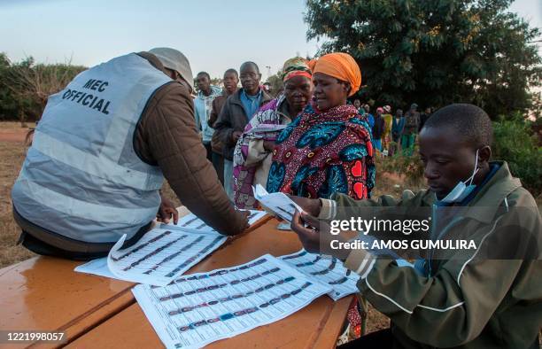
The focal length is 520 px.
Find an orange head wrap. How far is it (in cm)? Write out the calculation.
Location: (339, 69)
Opposite edges: (313, 59), (360, 79)
Size in pixels = √((360 - 313)² + (79 - 59)²) = 51 px
Actual size ≈ 23.1 cm
Distance from the camera = focal length · actual size / size in pixels = 520 · 23.1 / 51 = 235.5 cm
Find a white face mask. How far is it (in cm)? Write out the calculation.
Location: (462, 188)
Opposite edges: (450, 203), (477, 150)
Size in pixels = √((477 - 450)² + (203 - 150)²) = 59 px
Actual size ≈ 18.0 cm
Distance from the camera = focal length · actual size / size in pixels = 520 · 18.0 / 59 = 158.6 cm
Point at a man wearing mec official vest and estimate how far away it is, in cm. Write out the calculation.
Location: (116, 159)
Opposite edges: (22, 243), (192, 89)
Size in pixels = √((192 - 22)² + (243 - 89)²) = 229 px
Actual size ≈ 75.1 cm
Distance from the camera = focal length · actual size / size in pixels = 520 · 75.1 / 229 = 170.5 cm
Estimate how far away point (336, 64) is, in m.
2.32
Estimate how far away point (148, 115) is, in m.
1.69
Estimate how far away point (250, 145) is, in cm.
292.7
